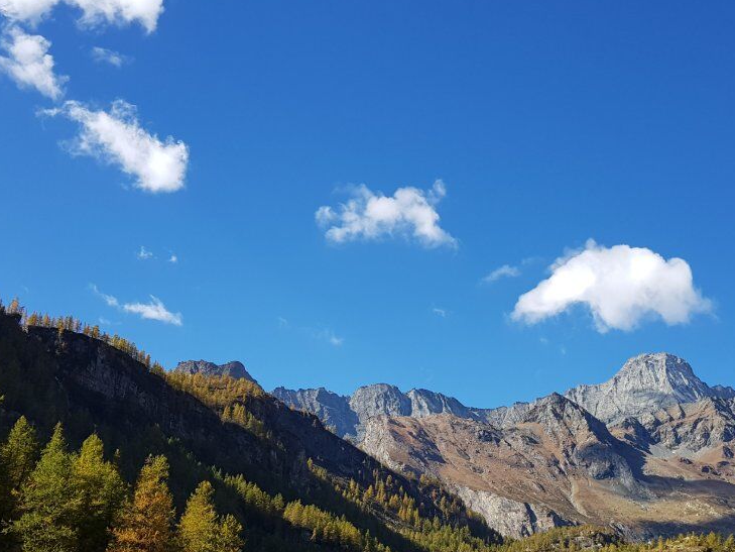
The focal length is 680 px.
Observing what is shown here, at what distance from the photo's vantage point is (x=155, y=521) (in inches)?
1778

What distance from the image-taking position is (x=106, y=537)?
47.4 meters

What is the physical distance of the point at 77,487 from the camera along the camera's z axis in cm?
4495

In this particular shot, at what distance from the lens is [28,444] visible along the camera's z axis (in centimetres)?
5283

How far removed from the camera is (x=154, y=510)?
45791mm

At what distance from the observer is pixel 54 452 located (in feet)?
162

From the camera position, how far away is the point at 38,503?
42.6 meters

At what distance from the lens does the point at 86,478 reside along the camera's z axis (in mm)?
46658
